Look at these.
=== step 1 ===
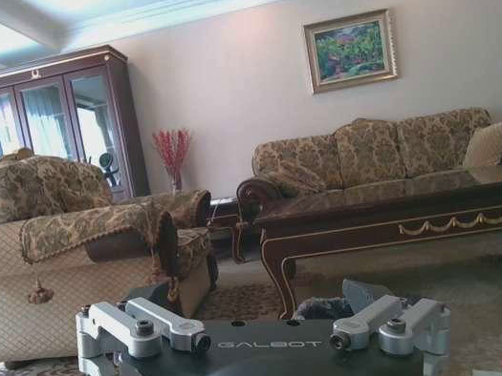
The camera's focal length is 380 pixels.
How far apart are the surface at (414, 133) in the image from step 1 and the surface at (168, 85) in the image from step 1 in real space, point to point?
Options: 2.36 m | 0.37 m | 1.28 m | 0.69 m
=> 2.36 m
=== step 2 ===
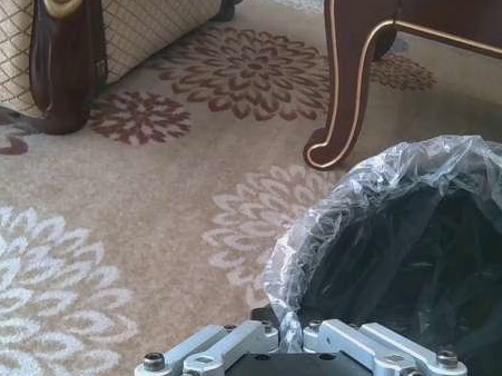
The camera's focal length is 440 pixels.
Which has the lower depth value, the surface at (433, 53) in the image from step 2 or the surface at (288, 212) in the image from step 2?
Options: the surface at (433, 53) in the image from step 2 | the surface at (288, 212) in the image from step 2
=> the surface at (288, 212) in the image from step 2
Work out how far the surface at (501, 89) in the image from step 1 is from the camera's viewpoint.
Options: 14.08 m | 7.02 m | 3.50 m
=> 3.50 m
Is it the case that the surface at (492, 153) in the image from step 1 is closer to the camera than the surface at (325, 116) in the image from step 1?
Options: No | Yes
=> Yes
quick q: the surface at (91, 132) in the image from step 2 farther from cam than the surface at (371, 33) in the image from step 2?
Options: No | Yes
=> Yes
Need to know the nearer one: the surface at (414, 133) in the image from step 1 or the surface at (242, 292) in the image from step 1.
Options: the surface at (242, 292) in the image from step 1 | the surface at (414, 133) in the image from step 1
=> the surface at (242, 292) in the image from step 1
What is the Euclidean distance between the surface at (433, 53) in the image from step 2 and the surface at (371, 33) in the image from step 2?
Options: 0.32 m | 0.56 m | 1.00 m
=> 1.00 m
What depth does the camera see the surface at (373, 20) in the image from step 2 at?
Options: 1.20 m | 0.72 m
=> 0.72 m
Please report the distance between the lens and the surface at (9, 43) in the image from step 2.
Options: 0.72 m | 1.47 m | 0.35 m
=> 0.72 m
